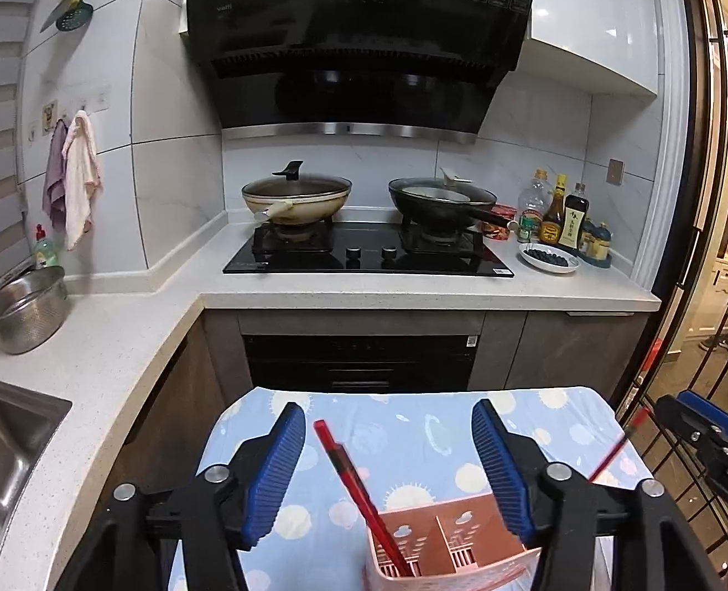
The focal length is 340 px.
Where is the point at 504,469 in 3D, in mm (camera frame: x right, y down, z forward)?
(38, 48, 79)

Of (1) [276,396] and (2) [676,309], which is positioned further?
(2) [676,309]

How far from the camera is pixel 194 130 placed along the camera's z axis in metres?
0.851

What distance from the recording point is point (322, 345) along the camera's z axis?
80.5 cm

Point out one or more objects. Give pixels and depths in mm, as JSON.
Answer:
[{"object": "black hob", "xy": [368, 251], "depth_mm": 942}]

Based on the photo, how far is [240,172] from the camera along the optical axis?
1.150 m

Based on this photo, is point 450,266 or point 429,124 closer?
point 450,266

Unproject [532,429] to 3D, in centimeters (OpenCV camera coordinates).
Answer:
(26.4, 21.0, 45.9)

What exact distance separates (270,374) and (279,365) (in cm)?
4.0

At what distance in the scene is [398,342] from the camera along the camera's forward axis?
2.652ft

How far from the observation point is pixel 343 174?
3.851 ft

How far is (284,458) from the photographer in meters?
0.092

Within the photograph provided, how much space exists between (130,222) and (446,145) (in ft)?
3.400

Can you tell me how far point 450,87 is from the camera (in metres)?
0.900

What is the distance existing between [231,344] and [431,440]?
553 millimetres

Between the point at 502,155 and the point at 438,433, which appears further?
the point at 502,155

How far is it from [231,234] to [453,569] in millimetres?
1124

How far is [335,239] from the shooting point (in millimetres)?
1021
